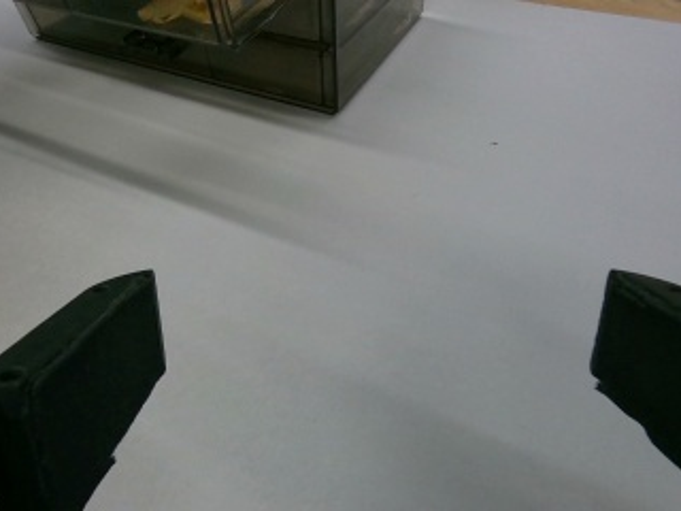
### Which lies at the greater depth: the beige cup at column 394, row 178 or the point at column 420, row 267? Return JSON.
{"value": null}

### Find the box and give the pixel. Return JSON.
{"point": [311, 64]}

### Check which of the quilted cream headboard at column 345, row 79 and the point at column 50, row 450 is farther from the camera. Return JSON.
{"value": null}

